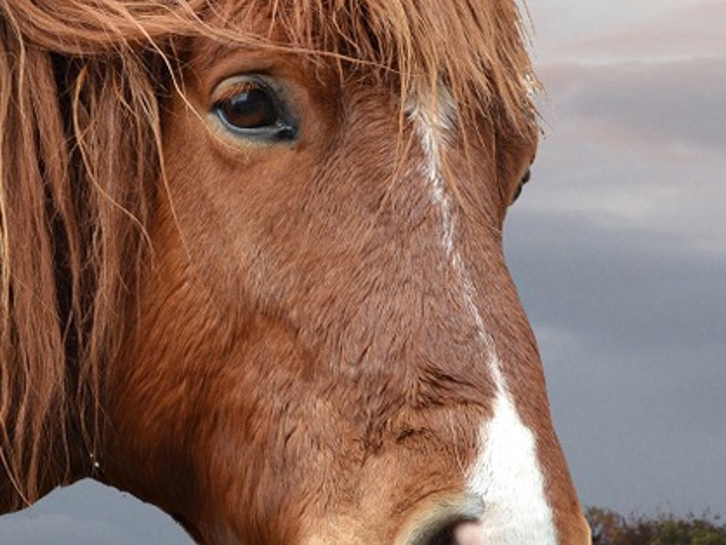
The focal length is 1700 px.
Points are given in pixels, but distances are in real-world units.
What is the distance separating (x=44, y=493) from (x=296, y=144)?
0.97 metres

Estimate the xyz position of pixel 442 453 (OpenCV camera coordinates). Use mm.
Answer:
(142, 330, 3134)

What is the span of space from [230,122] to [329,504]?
80 centimetres

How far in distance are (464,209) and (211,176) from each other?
1.69 feet

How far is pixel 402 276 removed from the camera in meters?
3.29

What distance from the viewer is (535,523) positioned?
3008 mm

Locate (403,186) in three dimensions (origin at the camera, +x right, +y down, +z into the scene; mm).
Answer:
(79, -169, 3363)

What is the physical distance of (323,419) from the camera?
10.8ft

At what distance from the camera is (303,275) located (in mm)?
3347

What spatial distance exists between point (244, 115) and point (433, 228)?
1.51ft

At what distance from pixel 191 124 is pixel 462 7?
64cm

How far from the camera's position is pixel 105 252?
3468mm

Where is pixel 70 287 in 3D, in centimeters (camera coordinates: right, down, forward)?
(-62, 3, 355)

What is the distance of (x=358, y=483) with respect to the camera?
3.24 m

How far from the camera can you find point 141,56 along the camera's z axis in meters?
3.50

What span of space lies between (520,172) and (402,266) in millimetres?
626

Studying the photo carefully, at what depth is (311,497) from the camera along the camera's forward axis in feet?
10.8

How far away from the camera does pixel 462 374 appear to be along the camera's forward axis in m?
3.19
